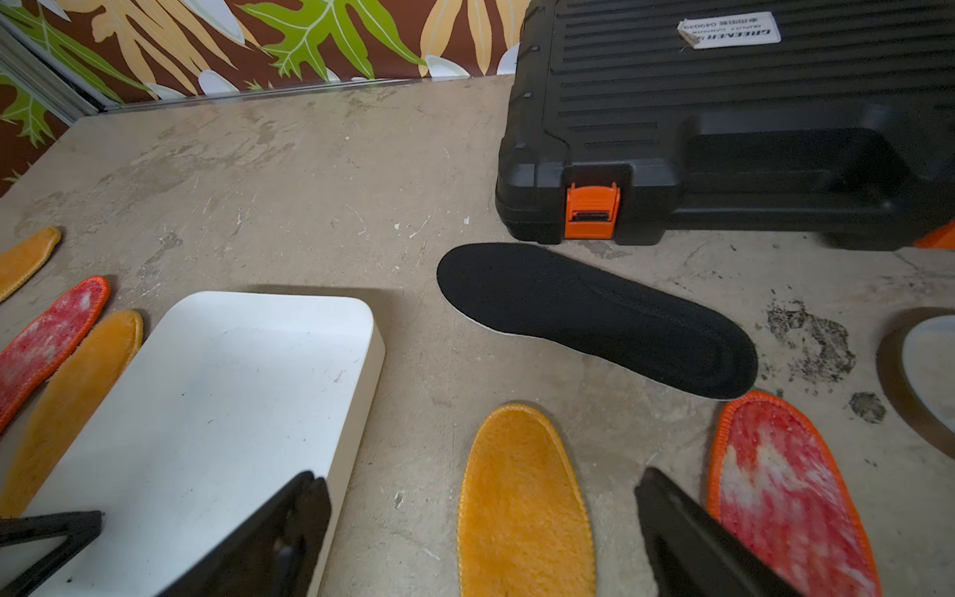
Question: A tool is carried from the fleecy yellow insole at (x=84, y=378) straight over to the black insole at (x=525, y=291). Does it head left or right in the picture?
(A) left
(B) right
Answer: (B)

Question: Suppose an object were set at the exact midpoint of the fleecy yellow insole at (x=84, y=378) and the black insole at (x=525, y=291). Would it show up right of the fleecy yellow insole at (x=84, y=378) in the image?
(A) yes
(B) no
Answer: (A)

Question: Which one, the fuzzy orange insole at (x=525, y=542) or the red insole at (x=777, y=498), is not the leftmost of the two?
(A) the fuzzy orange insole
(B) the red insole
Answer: (B)

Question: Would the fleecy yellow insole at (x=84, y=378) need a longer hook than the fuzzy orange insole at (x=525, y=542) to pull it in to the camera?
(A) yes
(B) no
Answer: (A)

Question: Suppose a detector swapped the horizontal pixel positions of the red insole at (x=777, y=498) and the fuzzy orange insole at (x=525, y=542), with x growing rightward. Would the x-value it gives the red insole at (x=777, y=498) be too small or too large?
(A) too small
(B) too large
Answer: (A)

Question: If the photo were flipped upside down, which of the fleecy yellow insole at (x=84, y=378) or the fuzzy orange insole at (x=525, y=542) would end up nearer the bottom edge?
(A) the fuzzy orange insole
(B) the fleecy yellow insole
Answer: (B)

